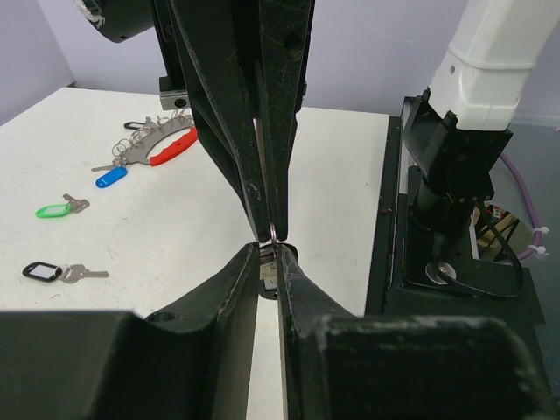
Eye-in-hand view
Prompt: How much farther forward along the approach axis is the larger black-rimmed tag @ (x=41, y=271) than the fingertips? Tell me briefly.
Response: That'd be 10.9 cm.

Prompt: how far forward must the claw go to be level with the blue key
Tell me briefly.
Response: Approximately 28.2 cm.

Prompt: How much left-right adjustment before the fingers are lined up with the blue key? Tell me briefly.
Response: From here, 24.0 cm left.

